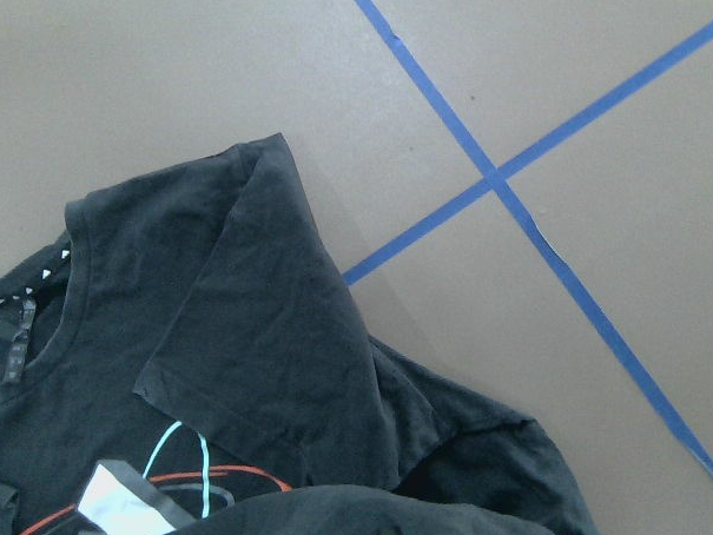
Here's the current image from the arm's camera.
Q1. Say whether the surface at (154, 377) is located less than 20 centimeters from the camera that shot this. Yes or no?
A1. no

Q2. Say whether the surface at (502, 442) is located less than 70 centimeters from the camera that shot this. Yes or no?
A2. yes

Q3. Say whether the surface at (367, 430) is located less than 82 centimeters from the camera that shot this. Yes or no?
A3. yes

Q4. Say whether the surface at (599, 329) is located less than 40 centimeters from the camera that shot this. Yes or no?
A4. yes

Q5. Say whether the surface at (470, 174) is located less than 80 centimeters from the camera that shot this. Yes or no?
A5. yes

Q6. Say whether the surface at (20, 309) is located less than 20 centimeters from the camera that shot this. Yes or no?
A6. no

